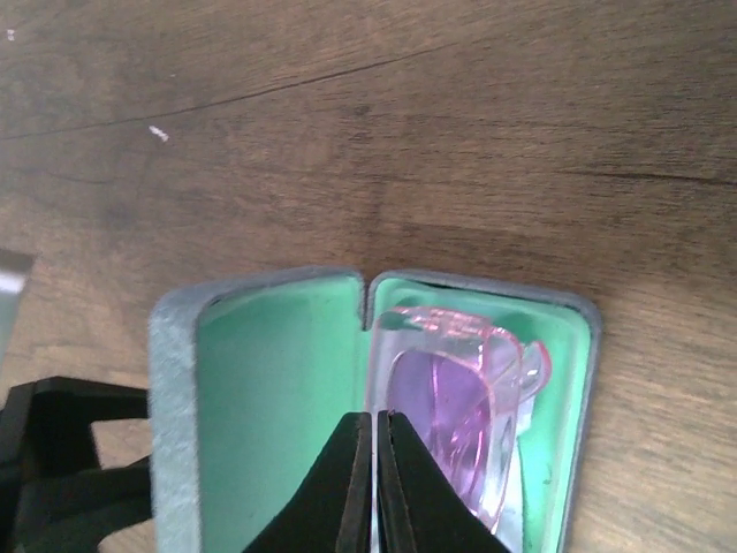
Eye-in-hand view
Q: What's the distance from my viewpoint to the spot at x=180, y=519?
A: That's 9.8 cm.
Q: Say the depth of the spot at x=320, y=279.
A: Close to 12.9 cm.
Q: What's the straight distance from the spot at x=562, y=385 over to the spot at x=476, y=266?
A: They're about 4.2 cm apart.
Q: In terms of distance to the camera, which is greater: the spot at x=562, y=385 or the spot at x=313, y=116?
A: The spot at x=313, y=116 is deeper.
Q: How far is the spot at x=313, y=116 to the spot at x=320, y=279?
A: Roughly 7.3 cm in a straight line.
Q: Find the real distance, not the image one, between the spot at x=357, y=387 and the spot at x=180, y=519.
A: ~7.1 cm
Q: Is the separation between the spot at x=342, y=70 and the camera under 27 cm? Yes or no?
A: Yes.
